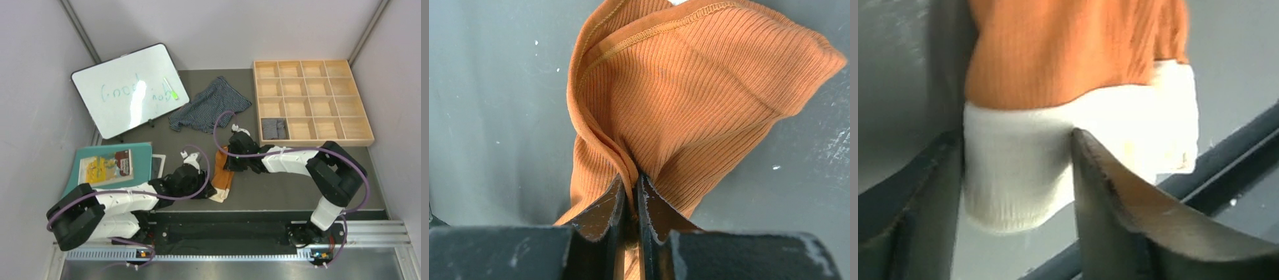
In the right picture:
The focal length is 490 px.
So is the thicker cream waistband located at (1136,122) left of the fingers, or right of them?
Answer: Right
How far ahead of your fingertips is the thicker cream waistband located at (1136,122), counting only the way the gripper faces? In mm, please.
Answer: About 10 millimeters
